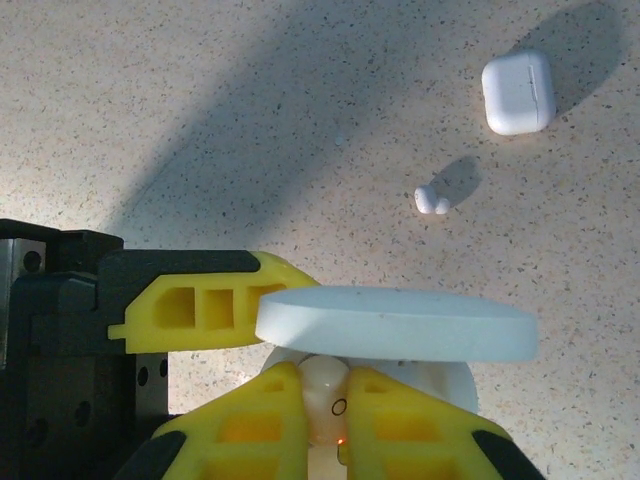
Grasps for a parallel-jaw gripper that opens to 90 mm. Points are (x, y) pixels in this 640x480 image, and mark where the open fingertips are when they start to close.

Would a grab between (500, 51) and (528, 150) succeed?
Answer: Yes

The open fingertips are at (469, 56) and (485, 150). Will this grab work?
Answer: No

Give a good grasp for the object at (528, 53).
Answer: [[467, 105], [565, 91]]

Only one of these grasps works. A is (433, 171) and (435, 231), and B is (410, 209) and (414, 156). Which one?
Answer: A

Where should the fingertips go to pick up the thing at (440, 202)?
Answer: [[431, 174], [431, 228]]

